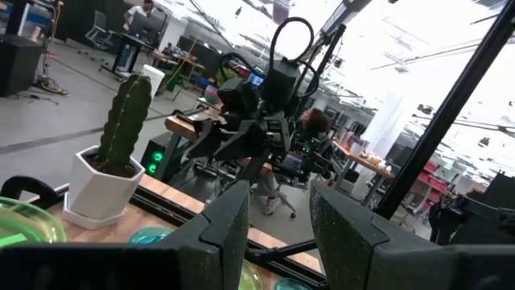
Question: Are my finger tips less than 50 cm off from the green plate at pixel x=29, y=225? Reply YES or NO.
Answer: YES.

